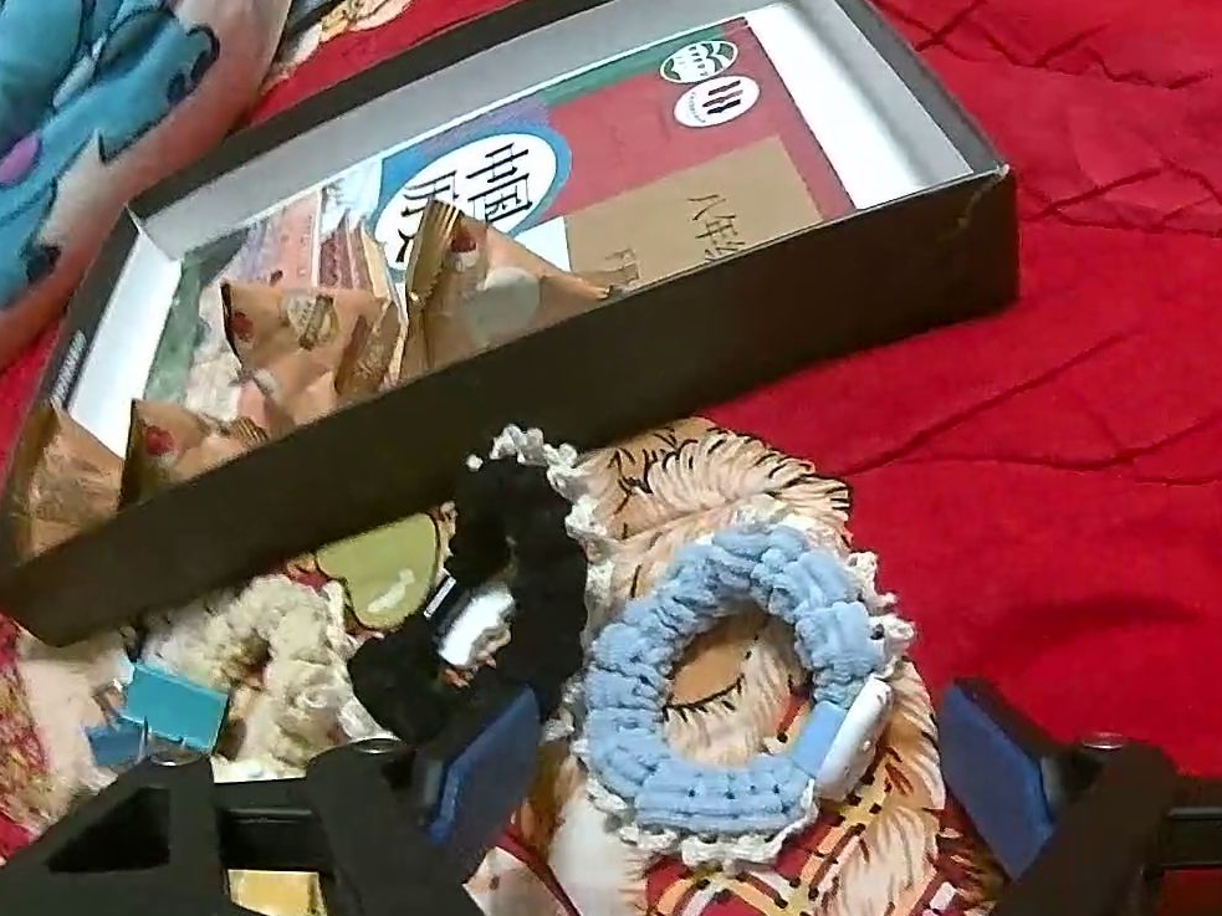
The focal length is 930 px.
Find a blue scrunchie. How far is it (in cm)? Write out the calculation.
Pixel: (734, 569)
Edges: (648, 825), (804, 538)
Apparent size = sqrt((804 - 648)^2 + (825 - 538)^2) = 327 px
Physical size ≈ 5.9 cm
Distance = focal length * physical size / apparent size = 930 * 5.9 / 327 = 16.8 cm
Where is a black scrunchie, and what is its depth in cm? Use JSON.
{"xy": [512, 513], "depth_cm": 18.9}
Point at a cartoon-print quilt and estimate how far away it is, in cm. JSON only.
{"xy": [154, 9], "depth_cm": 37.0}
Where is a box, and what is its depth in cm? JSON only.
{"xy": [920, 250], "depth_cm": 20.2}
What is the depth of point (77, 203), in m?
0.38
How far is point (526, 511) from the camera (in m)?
0.18
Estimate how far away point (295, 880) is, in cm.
16.3
